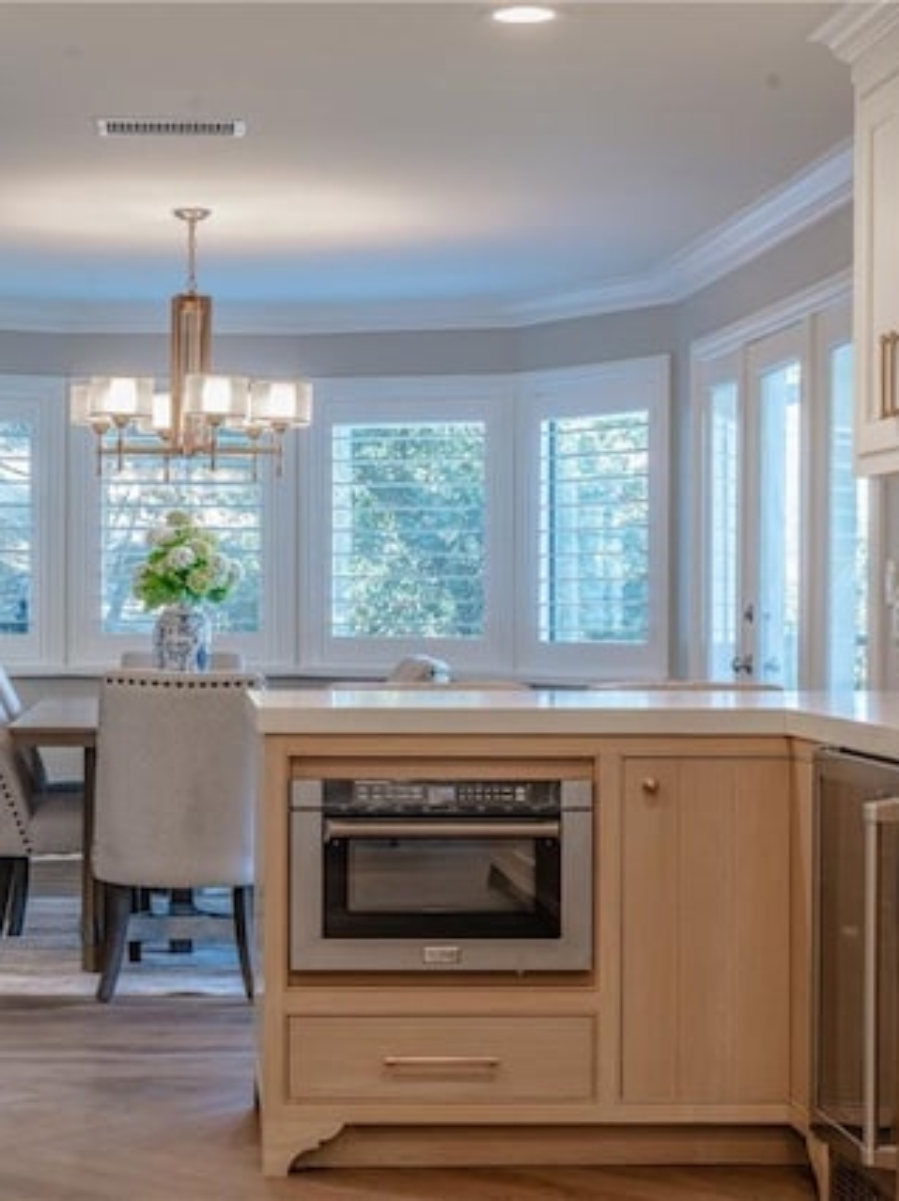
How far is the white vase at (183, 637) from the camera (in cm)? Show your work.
Endpoints: (183, 602), (183, 672)
Real size ≈ 24.1 cm
Size in pixels = 672 - 602 = 70 px
Focal length ≈ 1790 px
Depth = focal length × real size / size in pixels = 1790 × 24.1 / 70 = 616.3 cm
